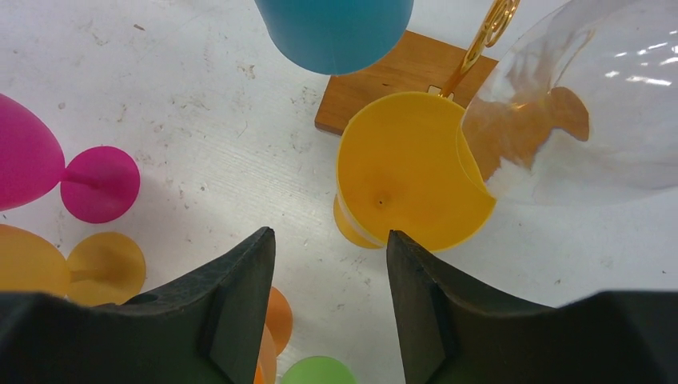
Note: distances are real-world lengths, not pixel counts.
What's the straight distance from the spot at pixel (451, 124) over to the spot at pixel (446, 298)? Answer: ~125 millimeters
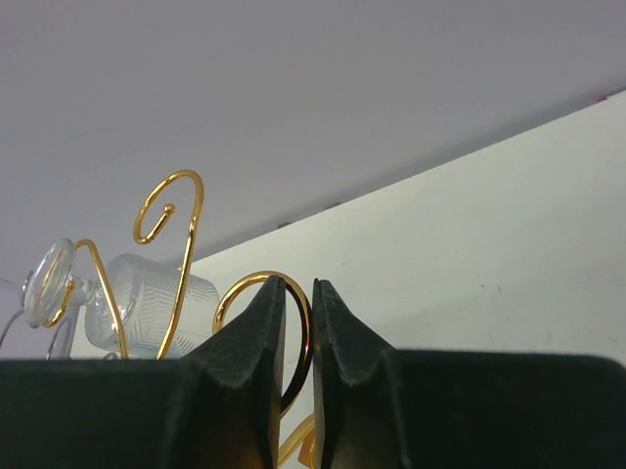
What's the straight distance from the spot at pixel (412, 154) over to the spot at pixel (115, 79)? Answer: ~347 millimeters
